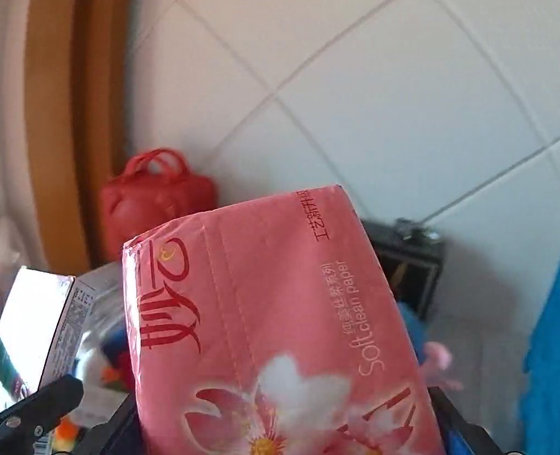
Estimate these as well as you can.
depth of the surface at (406, 132)
Give it in cm. Answer in a sentence.
Looking through the camera, the surface at (406, 132) is about 64.6 cm away.
depth of the surface at (222, 158)
Give it in cm. Answer in a sentence.
Looking through the camera, the surface at (222, 158) is about 82.9 cm away.
depth of the surface at (469, 441)
Give it in cm. Answer in a sentence.
Looking through the camera, the surface at (469, 441) is about 6.6 cm away.
depth of the surface at (325, 61)
Give it in cm. Answer in a sentence.
Looking through the camera, the surface at (325, 61) is about 66.1 cm away.
depth of the surface at (520, 234)
Give it in cm. Answer in a sentence.
Looking through the camera, the surface at (520, 234) is about 59.7 cm away.
